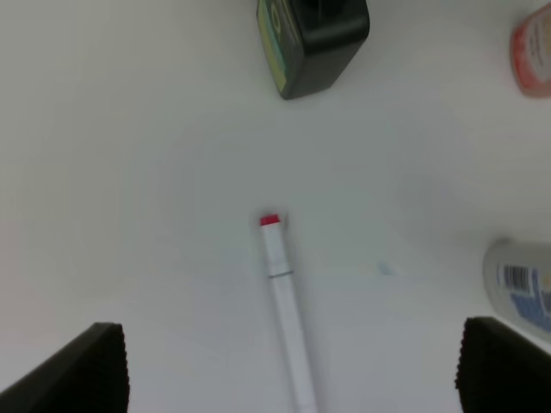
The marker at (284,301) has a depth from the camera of 0.34 metres.
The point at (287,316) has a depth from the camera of 0.34 metres.
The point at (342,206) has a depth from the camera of 0.35 metres.
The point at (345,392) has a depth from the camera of 0.35 metres.
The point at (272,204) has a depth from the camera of 0.34 metres.
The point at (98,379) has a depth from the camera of 0.10 metres.
